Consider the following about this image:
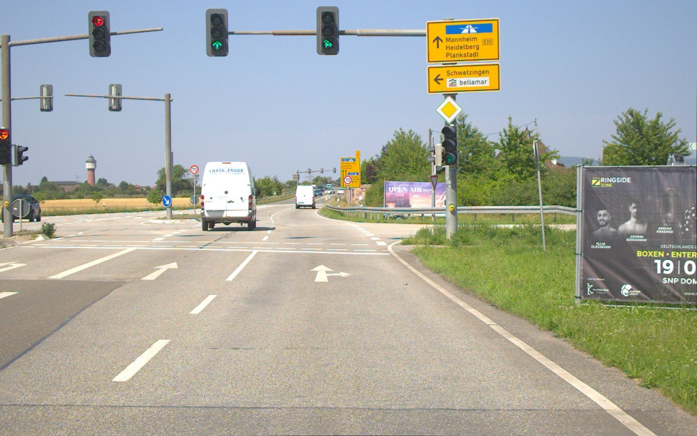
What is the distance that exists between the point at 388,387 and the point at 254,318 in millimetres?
5751

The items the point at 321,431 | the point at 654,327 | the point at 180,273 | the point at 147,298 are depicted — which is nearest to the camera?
the point at 321,431

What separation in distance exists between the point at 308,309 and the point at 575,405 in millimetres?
8191

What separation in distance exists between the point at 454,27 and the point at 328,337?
2343 centimetres

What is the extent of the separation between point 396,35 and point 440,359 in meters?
25.3

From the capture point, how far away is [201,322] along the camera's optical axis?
1499 cm

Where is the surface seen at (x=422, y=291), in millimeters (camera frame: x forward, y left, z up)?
(20059, -1229, -1245)

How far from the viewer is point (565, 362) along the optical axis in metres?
11.7

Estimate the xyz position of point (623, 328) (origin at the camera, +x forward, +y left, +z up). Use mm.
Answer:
(13513, -3007, -1236)

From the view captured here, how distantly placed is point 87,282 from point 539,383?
1250 cm

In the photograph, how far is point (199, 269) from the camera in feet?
81.9

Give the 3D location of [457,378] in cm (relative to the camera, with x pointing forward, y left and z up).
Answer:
(1056, -95, -139)

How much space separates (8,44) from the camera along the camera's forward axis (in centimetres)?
3898

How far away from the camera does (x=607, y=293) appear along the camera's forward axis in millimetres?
16317

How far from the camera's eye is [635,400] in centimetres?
946

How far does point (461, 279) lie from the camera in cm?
2244

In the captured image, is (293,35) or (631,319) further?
(293,35)

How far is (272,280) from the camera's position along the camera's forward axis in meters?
22.3

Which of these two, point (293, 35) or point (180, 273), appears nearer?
point (180, 273)

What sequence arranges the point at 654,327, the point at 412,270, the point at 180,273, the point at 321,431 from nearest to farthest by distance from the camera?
the point at 321,431 < the point at 654,327 < the point at 180,273 < the point at 412,270

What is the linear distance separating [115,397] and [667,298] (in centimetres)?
860

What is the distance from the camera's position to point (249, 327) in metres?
14.6

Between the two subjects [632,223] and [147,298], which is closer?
[632,223]
